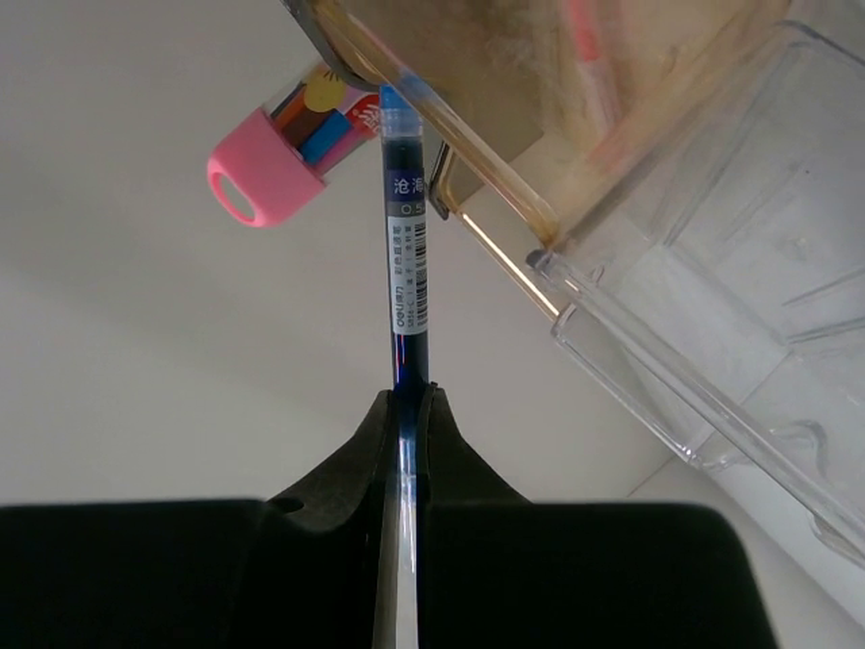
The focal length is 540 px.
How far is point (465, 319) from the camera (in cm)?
55.0
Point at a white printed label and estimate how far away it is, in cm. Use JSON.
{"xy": [407, 230], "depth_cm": 11.7}
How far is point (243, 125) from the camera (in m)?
0.220
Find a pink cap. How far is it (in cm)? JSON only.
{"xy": [268, 172], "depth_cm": 21.8}
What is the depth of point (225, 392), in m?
0.470
